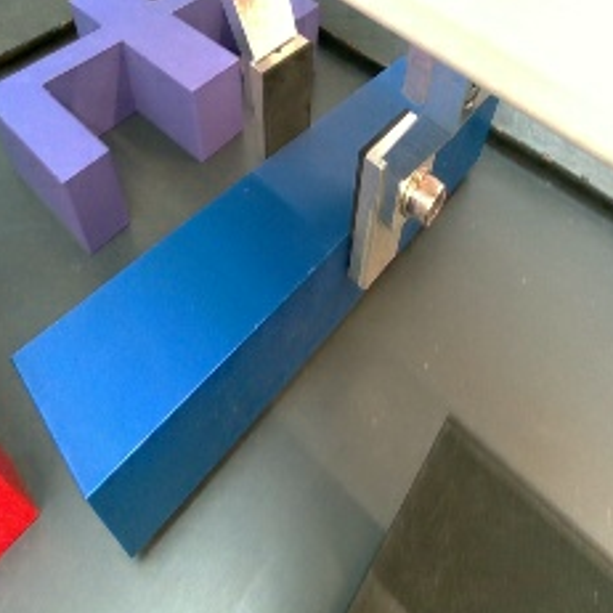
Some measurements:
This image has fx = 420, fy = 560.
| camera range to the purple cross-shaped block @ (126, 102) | 21.4 cm |
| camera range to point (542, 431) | 14.7 cm |
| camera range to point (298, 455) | 13.8 cm |
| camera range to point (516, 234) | 19.2 cm |
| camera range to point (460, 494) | 10.4 cm |
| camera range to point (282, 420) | 14.3 cm |
